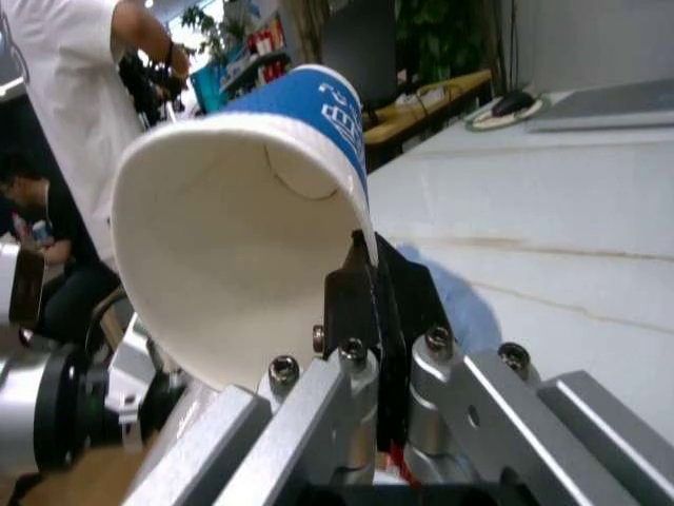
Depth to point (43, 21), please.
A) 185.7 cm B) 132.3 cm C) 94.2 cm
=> C
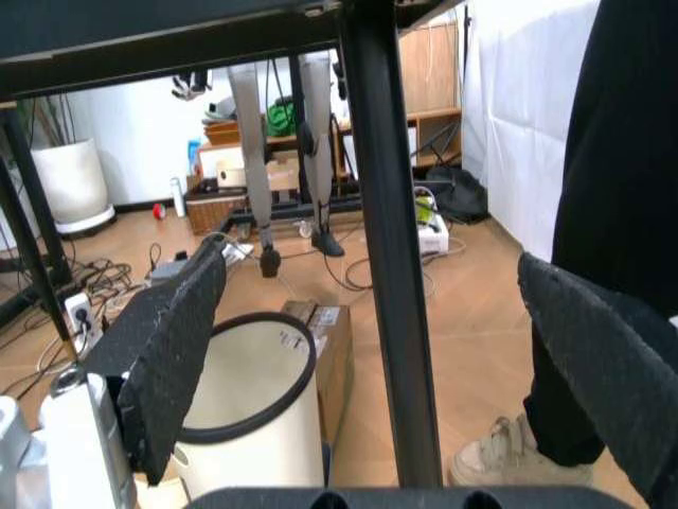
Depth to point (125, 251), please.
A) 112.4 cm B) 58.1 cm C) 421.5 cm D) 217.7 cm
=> D
